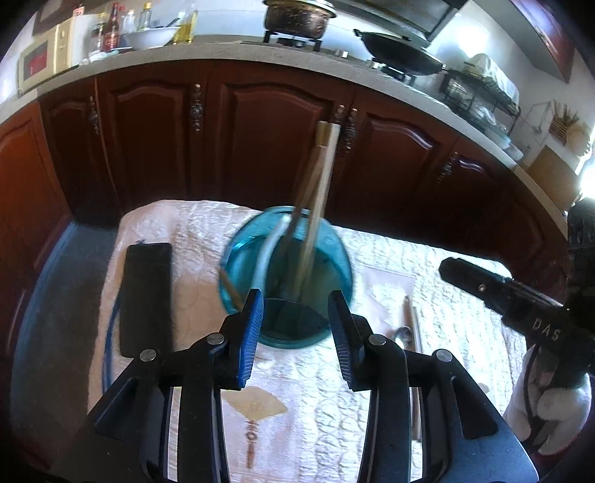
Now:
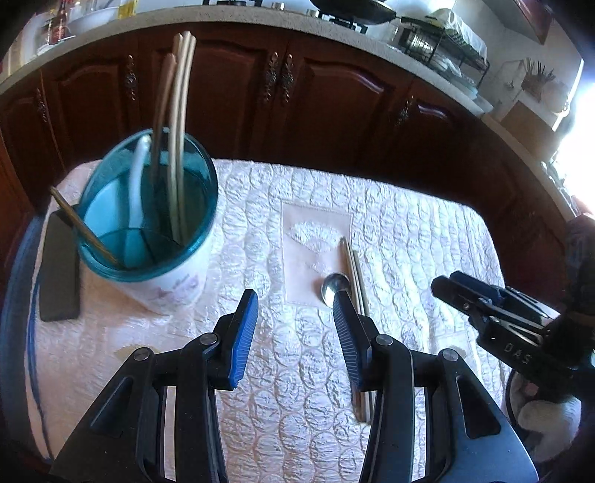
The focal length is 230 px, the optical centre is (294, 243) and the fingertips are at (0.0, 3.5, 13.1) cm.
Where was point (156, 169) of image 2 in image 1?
[290, 242]
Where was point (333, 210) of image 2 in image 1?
[401, 273]
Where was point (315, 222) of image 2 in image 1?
[387, 284]
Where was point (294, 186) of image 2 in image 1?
[375, 253]
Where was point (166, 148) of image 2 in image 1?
[301, 227]
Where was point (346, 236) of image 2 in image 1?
[409, 295]
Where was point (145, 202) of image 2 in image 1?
[271, 268]
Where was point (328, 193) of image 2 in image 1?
[399, 259]
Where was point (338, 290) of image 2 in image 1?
[404, 340]
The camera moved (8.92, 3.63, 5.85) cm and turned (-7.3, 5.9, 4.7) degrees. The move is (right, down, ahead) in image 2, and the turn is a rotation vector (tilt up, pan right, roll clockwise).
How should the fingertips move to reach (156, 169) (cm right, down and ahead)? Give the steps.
Match in image 1: (290, 242)
Lens distortion: too large to triangulate
Depth ≈ 16.4 cm
Right of the camera ≈ -11.8 cm
Down from the camera ≈ -6.3 cm
From the fingertips = (right, down, depth) − fingertips = (-11.8, -6.3, 16.4) − (0.0, 3.5, 13.1) = (-11.8, -9.8, 3.3) cm
Between the fingers? no
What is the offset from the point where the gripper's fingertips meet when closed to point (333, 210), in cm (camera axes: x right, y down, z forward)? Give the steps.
Match in image 1: (401, 273)
Lens distortion: too large to triangulate
Depth ≈ 31.0 cm
Right of the camera = (x − centre x) × depth ÷ focal length = (333 − 294) × 31.0 ÷ 230 = 5.3 cm
Down from the camera = (y − centre y) × depth ÷ focal length = (210 − 243) × 31.0 ÷ 230 = -4.4 cm
From the fingertips = (right, down, depth) − fingertips = (5.3, -4.4, 31.0) − (0.0, 3.5, 13.1) = (5.3, -7.9, 17.9) cm
Between the fingers? no
